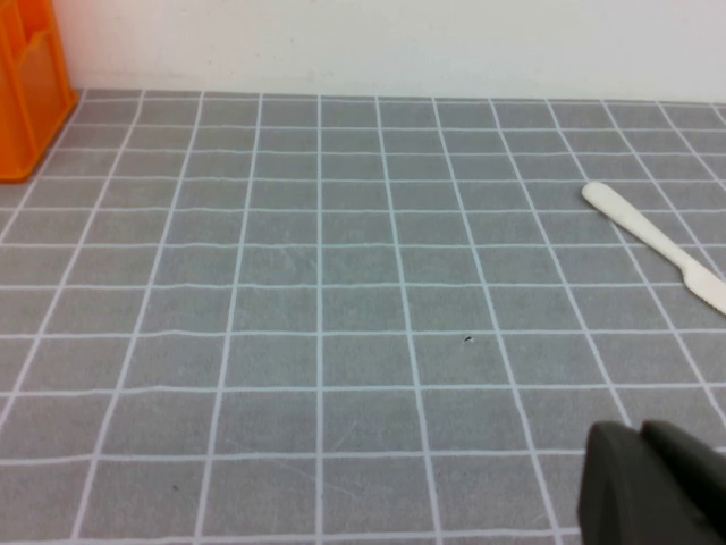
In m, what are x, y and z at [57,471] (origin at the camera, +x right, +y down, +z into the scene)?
(-0.135, 0.082, 0.308)

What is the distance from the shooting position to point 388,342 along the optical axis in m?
0.383

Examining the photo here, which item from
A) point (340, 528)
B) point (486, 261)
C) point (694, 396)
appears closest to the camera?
point (340, 528)

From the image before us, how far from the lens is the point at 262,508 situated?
302 mm

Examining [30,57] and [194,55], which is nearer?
[30,57]

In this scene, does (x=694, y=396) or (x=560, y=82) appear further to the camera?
(x=560, y=82)

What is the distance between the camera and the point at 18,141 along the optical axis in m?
0.472

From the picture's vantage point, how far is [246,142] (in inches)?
21.14

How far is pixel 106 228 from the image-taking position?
447mm

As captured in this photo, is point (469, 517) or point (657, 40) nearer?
point (469, 517)

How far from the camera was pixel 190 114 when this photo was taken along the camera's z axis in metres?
0.564

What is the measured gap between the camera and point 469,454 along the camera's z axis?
0.331m

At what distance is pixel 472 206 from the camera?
1.611ft

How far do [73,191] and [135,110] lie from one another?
0.390ft

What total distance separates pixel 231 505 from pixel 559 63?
476mm

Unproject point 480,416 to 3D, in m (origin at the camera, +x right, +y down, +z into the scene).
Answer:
(0.061, 0.065, 0.350)

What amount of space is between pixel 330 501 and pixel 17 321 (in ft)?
0.665

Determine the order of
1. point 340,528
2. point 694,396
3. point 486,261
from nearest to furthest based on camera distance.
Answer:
point 340,528 < point 694,396 < point 486,261

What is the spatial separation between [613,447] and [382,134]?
0.479 meters

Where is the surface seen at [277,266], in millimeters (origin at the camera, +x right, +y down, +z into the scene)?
(-52, -13, 427)

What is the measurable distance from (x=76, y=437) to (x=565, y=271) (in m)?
0.300

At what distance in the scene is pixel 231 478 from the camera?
12.27 inches

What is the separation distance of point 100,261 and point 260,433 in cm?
16.6
